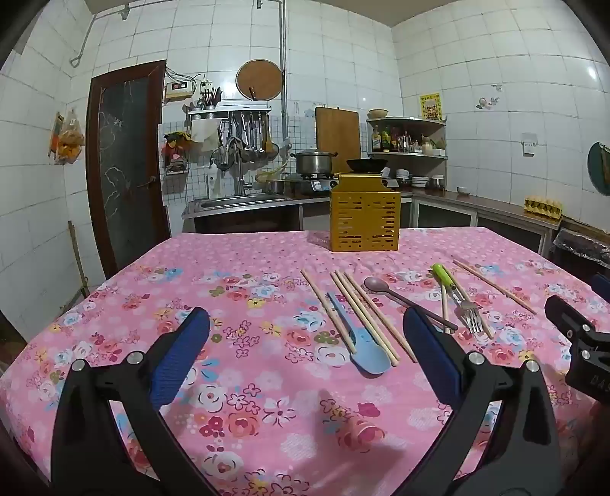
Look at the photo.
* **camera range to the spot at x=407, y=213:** 1.62 m
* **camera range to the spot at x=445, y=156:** 1.75 m
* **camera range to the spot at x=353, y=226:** 0.49 m
